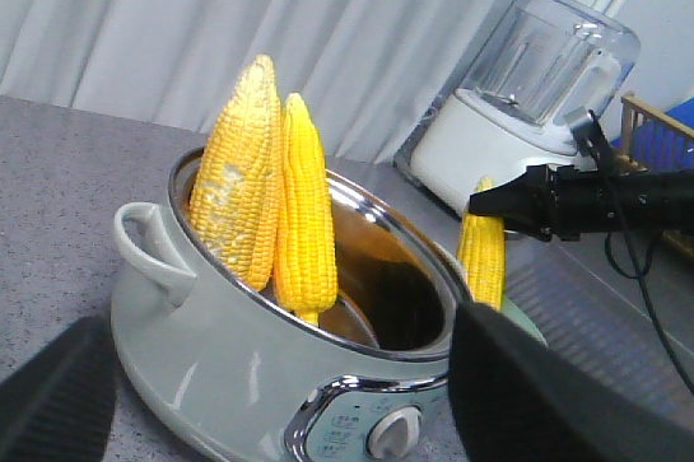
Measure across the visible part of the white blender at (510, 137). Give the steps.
Physical size: about 35.2 cm
Edge pixels: (460, 213), (596, 11)
Apparent size = sqrt((596 - 460)^2 + (213 - 11)^2) = 244 px
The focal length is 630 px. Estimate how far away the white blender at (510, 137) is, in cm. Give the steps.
Depth = focal length * physical size / apparent size = 630 * 35.2 / 244 = 90.9 cm
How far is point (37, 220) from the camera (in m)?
0.546
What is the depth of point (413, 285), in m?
0.501
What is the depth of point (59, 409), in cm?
9.3
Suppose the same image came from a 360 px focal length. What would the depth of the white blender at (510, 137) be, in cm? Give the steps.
Depth = focal length * physical size / apparent size = 360 * 35.2 / 244 = 51.9 cm
